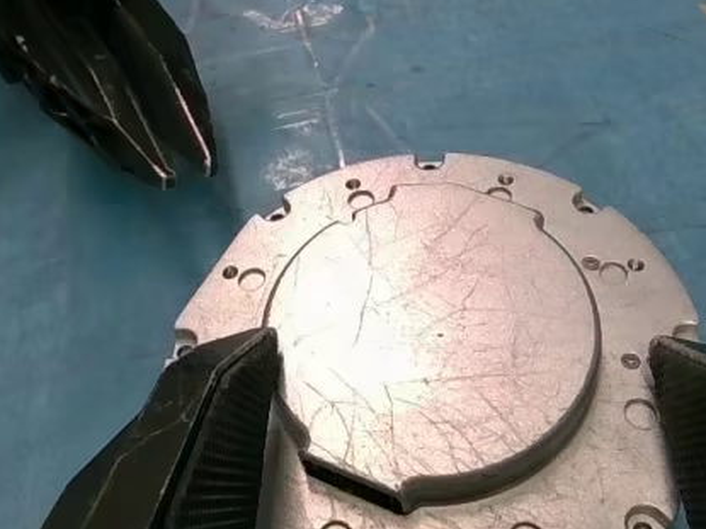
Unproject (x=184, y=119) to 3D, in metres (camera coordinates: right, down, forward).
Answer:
(-0.041, -0.035, 0.166)

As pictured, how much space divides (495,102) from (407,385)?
0.138 m

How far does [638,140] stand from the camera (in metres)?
0.194

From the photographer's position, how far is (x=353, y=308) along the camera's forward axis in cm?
10.6

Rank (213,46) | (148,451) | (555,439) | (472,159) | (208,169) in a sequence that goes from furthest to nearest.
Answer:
1. (213,46)
2. (208,169)
3. (472,159)
4. (555,439)
5. (148,451)

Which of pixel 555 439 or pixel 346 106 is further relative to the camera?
pixel 346 106

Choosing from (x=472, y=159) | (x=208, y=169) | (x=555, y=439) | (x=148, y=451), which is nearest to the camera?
(x=148, y=451)

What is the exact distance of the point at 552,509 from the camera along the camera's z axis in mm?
86

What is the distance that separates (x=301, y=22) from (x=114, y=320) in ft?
0.436

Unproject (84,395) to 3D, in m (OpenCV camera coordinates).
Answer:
(-0.064, 0.031, 0.161)

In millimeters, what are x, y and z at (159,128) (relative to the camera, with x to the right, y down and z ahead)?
(-49, -34, 174)

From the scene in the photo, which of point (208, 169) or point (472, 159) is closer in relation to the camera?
point (472, 159)

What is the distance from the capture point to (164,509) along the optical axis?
6.3 centimetres

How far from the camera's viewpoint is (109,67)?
0.547 feet

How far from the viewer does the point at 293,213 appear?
12.7cm

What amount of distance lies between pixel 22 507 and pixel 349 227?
96 millimetres

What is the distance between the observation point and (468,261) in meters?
0.109

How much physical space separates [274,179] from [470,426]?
0.407ft

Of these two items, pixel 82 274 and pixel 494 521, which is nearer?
pixel 494 521

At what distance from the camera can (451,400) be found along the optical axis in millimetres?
93

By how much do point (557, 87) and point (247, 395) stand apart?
0.164 m

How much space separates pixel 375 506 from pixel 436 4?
0.203 metres

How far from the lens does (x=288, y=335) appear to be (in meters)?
0.106
